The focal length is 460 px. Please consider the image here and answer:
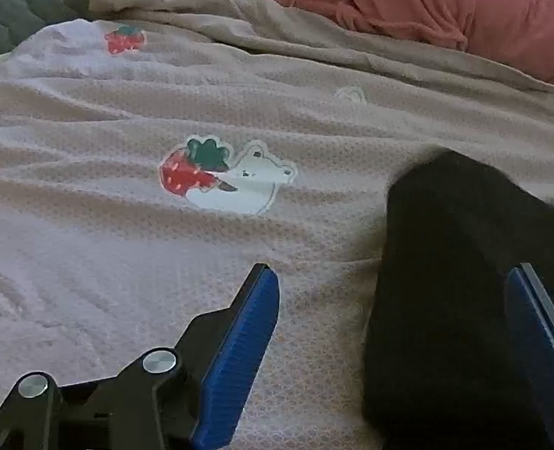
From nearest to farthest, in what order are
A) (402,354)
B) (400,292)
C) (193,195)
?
1. (402,354)
2. (400,292)
3. (193,195)

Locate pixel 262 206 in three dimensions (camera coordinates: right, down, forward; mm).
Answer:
(-10, -12, 301)

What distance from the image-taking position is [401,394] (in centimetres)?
17.4

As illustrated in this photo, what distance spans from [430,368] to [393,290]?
0.154 ft

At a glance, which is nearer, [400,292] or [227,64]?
[400,292]

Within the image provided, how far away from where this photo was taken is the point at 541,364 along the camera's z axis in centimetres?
8.0

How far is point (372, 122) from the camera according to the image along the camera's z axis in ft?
1.342

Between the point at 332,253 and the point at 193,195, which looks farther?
the point at 193,195

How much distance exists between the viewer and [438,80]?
489mm

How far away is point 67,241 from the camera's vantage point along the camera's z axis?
25.2cm

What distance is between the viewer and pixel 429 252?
21.6 cm

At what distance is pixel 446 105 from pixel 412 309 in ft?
1.046

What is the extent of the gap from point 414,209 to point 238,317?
0.525ft

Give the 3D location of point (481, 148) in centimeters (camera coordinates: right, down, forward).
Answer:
(18.2, -6.7, 37.4)

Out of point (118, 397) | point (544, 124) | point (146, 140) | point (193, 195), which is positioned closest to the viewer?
point (118, 397)

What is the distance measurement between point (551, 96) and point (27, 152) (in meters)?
0.561

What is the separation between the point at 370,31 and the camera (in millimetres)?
512

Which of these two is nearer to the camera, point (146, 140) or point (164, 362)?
point (164, 362)

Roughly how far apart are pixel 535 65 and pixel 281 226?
415 mm

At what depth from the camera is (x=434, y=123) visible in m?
0.427

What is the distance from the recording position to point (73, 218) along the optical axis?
0.267 m

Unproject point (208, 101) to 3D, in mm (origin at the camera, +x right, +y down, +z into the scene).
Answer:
(-62, -103, 382)

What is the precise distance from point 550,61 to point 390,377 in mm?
486
